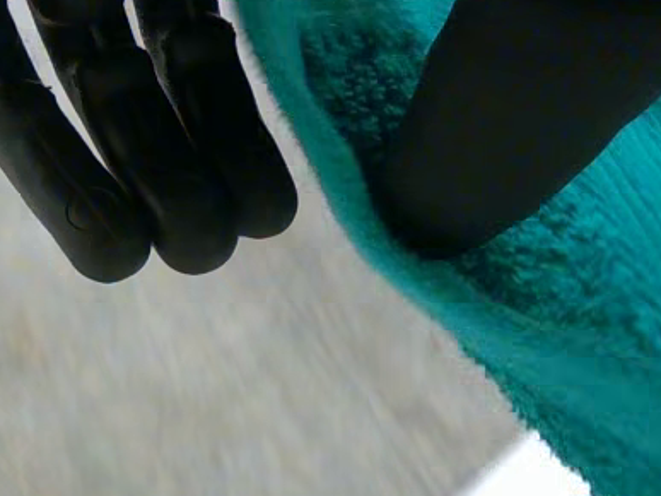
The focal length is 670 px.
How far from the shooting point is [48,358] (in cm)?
59.5

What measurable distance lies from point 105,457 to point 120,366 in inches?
3.31

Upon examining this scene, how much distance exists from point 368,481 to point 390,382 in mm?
105

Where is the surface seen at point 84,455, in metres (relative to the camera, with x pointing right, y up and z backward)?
(-0.225, -0.190, -0.586)

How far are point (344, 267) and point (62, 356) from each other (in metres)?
0.30

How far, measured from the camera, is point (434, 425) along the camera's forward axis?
0.72 m

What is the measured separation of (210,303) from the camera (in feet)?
2.16

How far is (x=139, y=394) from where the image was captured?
2.025 feet

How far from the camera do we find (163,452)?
615 millimetres

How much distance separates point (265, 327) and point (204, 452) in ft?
0.45

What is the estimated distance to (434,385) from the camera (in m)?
0.73

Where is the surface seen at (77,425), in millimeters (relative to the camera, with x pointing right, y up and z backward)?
(-232, -163, -590)

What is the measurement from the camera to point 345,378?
695 millimetres

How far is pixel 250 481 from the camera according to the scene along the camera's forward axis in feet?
2.10

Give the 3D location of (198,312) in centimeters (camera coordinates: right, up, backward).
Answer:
(-13.1, -6.4, -65.2)

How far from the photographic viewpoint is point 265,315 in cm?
67.5
